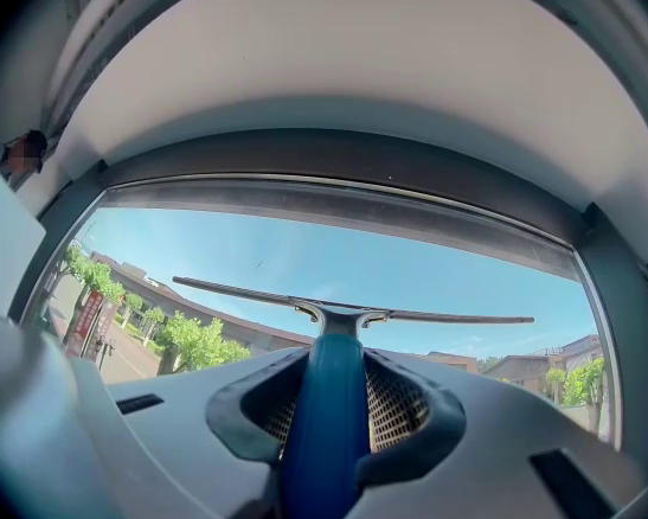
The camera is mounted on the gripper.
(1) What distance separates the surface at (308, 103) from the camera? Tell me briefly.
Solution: Looks like 0.246 metres.
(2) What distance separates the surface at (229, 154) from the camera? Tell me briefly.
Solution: Looks like 0.326 metres.
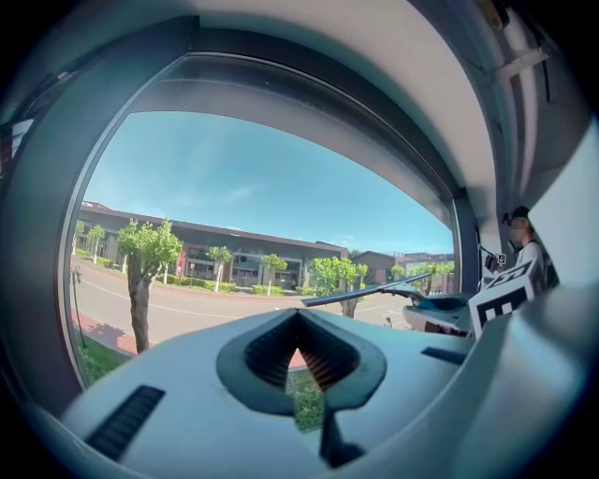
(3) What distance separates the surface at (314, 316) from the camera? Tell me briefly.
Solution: Looks like 0.090 metres.
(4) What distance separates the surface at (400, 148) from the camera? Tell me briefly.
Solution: Looks like 0.502 metres.
